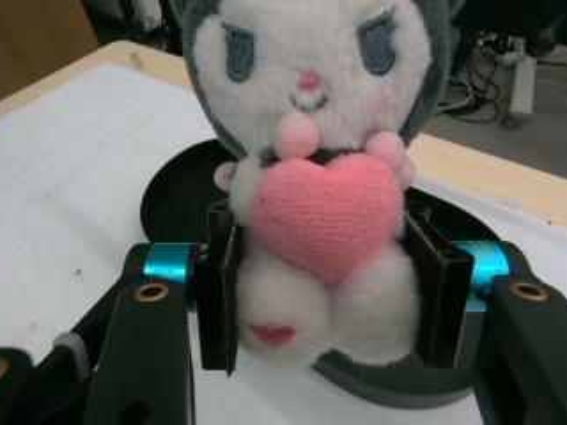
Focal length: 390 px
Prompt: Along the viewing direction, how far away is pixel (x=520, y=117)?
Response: The depth is 133.6cm.

